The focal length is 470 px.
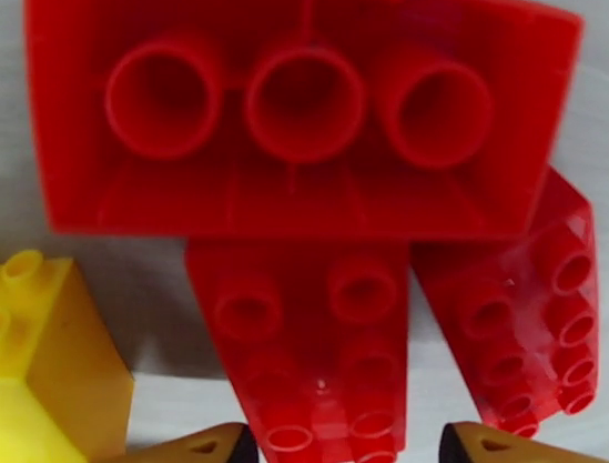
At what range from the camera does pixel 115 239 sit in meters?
0.079

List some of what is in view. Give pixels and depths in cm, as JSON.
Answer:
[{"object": "yellow lego", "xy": [20, 362], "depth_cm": 5.8}, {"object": "larger red lego", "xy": [298, 103], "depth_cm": 5.5}]

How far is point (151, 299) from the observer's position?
8.7 centimetres

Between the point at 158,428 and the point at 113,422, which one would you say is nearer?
the point at 113,422

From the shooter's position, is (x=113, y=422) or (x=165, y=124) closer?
(x=165, y=124)

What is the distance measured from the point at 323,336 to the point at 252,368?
0.012 metres

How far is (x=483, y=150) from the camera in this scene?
6.0 centimetres

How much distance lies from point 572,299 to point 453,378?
0.156 ft

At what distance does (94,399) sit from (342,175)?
0.062 m

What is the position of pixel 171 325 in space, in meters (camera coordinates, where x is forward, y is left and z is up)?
(0.091, 0.027, -0.019)

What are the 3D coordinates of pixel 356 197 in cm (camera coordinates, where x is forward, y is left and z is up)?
(5.8, -0.7, 0.4)

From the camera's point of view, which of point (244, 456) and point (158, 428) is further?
point (158, 428)

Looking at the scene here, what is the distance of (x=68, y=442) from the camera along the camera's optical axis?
0.064 metres

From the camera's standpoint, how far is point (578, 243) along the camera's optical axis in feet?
0.210

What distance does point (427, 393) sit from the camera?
11.2 cm

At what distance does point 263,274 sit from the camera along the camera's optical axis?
0.200 ft

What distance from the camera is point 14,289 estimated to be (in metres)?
0.069

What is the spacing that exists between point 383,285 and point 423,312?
0.124ft
